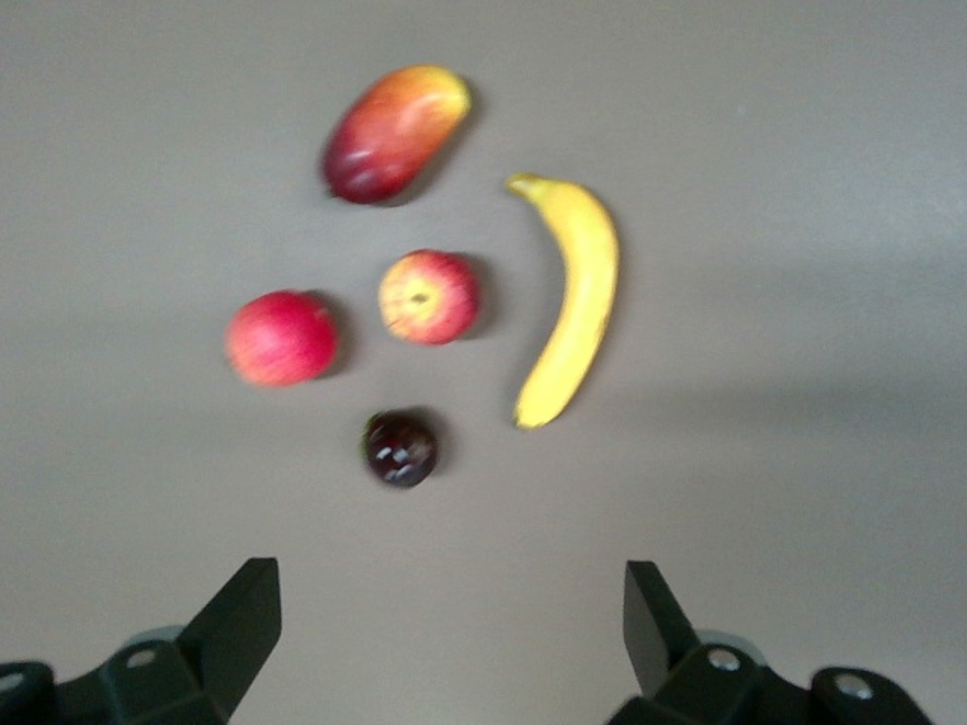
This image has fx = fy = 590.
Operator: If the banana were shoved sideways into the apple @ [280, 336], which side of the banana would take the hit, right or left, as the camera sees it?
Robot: Left
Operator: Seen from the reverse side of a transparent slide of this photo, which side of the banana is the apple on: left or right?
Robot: Right
